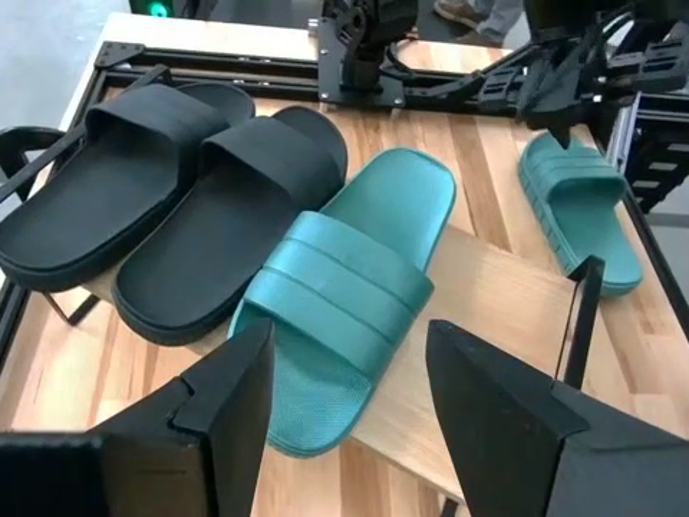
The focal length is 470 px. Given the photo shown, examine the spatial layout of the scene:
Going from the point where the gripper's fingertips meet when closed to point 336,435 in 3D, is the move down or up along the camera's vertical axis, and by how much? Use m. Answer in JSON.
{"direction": "down", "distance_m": 0.081}

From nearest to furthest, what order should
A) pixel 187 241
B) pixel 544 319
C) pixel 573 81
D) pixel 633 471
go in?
pixel 633 471 < pixel 187 241 < pixel 544 319 < pixel 573 81

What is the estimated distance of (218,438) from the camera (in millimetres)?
60

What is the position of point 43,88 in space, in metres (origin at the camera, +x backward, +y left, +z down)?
(-1.838, 1.241, -0.702)

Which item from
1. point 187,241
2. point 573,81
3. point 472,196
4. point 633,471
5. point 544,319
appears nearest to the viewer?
point 633,471

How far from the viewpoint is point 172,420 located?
0.059 meters

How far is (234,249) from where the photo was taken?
31.8 cm

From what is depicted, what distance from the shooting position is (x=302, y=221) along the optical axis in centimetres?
30.4

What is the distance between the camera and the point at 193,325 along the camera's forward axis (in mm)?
285

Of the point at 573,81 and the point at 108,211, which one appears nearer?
the point at 108,211

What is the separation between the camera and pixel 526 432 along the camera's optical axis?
6.8cm

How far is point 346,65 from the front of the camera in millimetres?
673

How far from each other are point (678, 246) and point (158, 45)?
186.9 centimetres

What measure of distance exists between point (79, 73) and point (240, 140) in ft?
6.636

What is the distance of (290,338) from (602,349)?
39.9 cm

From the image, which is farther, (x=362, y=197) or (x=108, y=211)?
(x=362, y=197)

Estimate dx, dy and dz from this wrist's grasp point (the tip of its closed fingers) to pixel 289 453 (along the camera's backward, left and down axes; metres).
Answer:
(-0.146, 0.035, 0.088)

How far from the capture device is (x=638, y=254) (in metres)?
0.610

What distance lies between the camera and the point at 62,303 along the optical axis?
1.509ft

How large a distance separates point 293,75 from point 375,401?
561 millimetres

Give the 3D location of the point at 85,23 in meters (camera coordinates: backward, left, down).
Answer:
(-2.101, 1.214, -1.100)

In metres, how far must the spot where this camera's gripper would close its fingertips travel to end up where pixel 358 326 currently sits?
0.157

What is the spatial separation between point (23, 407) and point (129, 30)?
23.47 inches

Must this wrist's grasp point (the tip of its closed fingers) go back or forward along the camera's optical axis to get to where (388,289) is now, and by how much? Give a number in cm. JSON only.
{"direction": "forward", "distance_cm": 17.0}

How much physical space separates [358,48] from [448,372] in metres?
0.625

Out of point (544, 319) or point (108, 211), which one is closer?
point (108, 211)

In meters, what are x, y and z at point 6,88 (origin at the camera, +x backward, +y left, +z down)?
(-1.810, 1.381, -0.696)
